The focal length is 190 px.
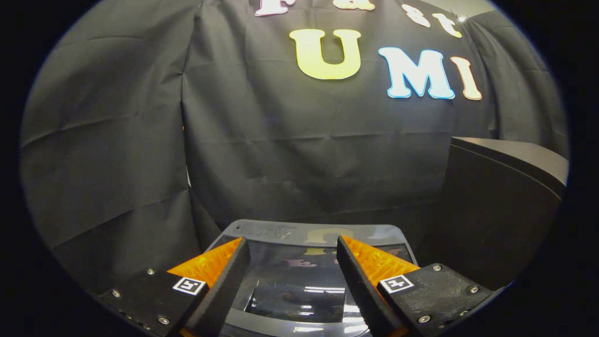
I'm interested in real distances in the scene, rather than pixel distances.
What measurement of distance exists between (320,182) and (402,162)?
38.8cm

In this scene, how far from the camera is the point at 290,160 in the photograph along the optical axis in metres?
0.775

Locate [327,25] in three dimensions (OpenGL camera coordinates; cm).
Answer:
(13.8, 78.2, -63.6)

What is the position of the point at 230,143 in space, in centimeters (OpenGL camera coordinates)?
(-27.6, 11.2, -71.0)

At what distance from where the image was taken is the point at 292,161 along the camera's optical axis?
0.776 metres

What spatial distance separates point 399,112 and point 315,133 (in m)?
0.398

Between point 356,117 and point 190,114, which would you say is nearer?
point 190,114

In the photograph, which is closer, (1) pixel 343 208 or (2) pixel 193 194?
(2) pixel 193 194

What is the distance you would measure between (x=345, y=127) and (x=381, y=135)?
0.166 m

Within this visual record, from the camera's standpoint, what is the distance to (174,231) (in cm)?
57.1

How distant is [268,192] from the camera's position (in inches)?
31.07

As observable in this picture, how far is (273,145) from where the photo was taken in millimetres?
751

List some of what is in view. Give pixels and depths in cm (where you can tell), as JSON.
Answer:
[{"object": "washing machine", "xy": [310, 232]}, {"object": "black cloth wall", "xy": [269, 136], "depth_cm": 74.2}]

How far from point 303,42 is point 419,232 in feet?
4.111

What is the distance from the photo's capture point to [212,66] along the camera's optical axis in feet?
2.012

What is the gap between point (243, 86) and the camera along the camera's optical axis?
67.8 cm

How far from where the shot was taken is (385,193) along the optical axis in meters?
0.807

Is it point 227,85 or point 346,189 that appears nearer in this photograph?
point 227,85
